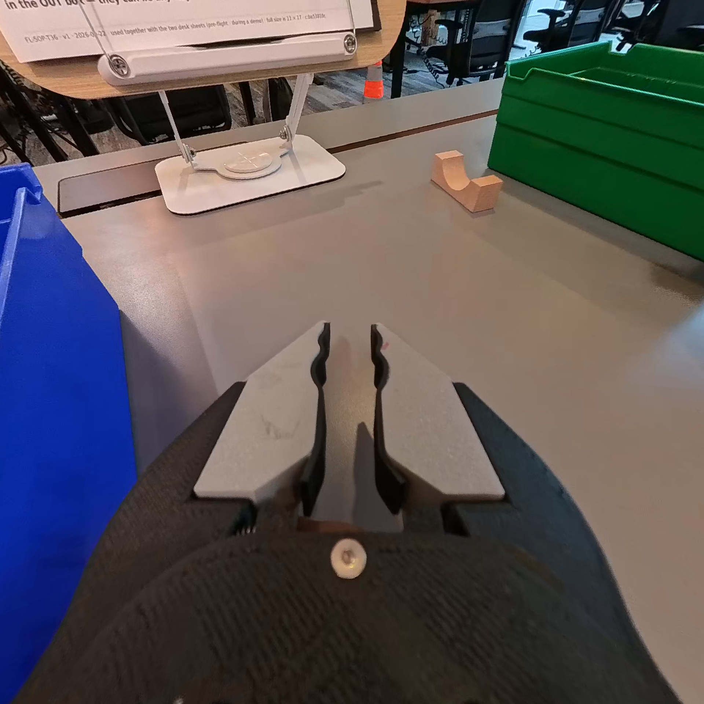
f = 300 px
<question>Say which is nearer to the lens: point column 539, row 379 or point column 317, row 268. Use a full sentence.</question>
<answer>Out of point column 539, row 379 and point column 317, row 268, closest to the camera is point column 539, row 379.</answer>
<question>Point column 571, row 12 is how far from the camera? Use a full sentence.</question>
<answer>Point column 571, row 12 has a depth from the camera of 102.4 inches.</answer>
<question>quick check: point column 92, row 692 or point column 344, row 79 closer to cam? Use a full sentence.</question>
<answer>Measured from the camera, the closer of point column 92, row 692 and point column 344, row 79 is point column 92, row 692.</answer>
<question>Depth check: which is nearer the camera, point column 348, row 95 or point column 688, row 235? Use a full sentence.</question>
<answer>From the camera's viewpoint, the closer of point column 348, row 95 and point column 688, row 235 is point column 688, row 235.</answer>
<question>Taking depth into account, what's the distance between point column 688, row 235 and point column 317, row 268? Use a full sentence.</question>
<answer>The straight-line distance between point column 688, row 235 and point column 317, row 268 is 13.5 inches.</answer>
<question>Estimate the real-world distance between point column 92, row 692 and point column 571, row 12. Use a full sentence.</question>
<answer>The real-world distance between point column 92, row 692 and point column 571, row 12 is approximately 174.5 inches.</answer>
<question>How far from point column 344, row 79 is point column 539, row 379? Use a full sentence.</question>
<answer>The segment joining point column 539, row 379 and point column 344, row 79 has a length of 190.2 inches.</answer>
